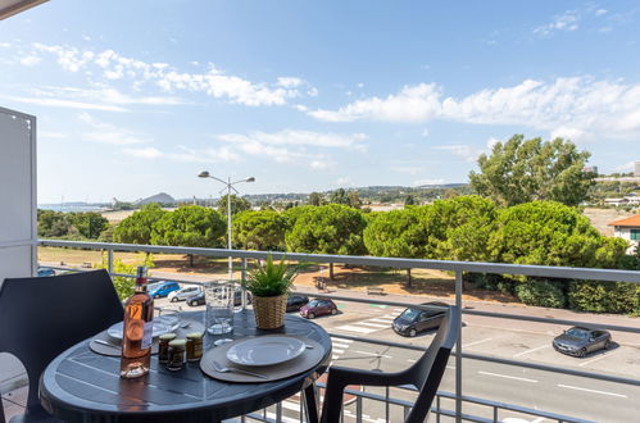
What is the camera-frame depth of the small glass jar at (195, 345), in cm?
89.5
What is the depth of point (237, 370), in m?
0.821
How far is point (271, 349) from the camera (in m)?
0.910
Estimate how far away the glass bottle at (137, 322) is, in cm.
88.7
